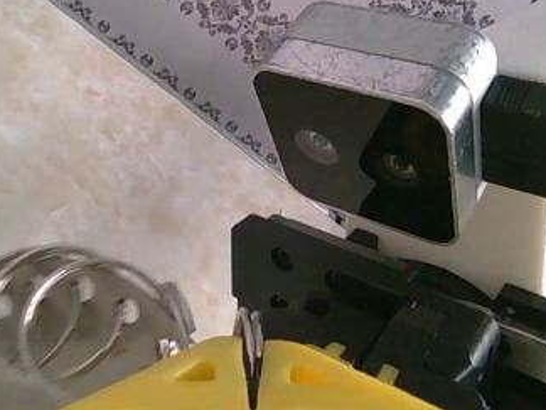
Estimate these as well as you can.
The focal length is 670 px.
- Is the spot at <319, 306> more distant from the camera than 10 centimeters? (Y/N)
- Y
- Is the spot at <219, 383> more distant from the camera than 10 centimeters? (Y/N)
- N
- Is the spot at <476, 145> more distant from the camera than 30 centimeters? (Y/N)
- N
